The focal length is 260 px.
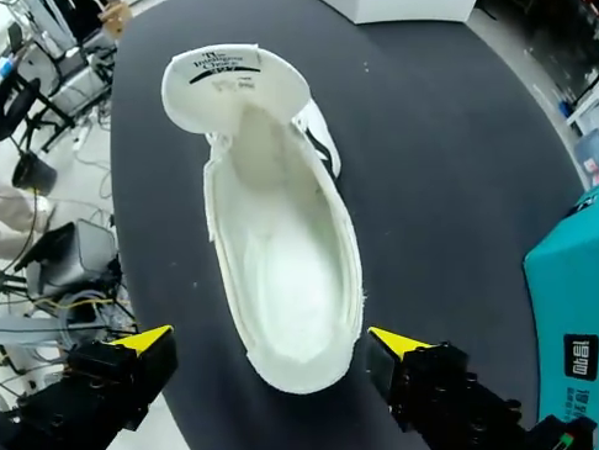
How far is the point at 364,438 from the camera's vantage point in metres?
0.179

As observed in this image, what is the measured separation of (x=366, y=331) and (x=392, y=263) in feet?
0.209

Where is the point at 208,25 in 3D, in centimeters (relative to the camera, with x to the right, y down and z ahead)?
(-14.5, -35.6, 33.9)

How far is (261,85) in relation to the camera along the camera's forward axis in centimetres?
11.0

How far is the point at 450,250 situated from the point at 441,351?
0.602ft

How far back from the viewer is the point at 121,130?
10.94 inches

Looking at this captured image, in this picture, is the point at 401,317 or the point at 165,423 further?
the point at 165,423

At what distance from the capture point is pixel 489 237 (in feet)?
0.744

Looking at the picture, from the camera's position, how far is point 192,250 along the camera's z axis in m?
0.229

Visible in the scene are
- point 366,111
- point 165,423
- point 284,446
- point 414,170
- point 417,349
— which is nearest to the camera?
point 417,349

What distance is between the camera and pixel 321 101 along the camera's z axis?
0.273m

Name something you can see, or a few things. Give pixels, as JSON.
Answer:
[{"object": "shoe", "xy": [282, 247]}]

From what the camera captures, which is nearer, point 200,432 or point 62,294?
point 200,432

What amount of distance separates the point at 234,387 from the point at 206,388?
0.028 m

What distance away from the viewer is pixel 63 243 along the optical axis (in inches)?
26.67

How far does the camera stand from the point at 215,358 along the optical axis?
20.3 centimetres

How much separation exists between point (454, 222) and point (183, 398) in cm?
31.9

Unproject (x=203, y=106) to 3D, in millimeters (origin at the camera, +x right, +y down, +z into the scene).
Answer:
(-44, -57, 109)
